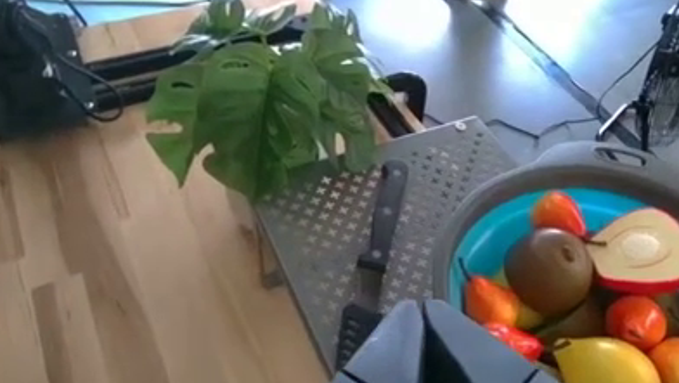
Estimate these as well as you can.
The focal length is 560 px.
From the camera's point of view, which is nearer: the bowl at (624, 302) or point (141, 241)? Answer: the bowl at (624, 302)
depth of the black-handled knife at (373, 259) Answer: roughly 37.9 cm
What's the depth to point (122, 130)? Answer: roughly 66.4 cm
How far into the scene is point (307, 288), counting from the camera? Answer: roughly 37.5 cm
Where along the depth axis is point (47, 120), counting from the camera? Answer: roughly 64.8 cm
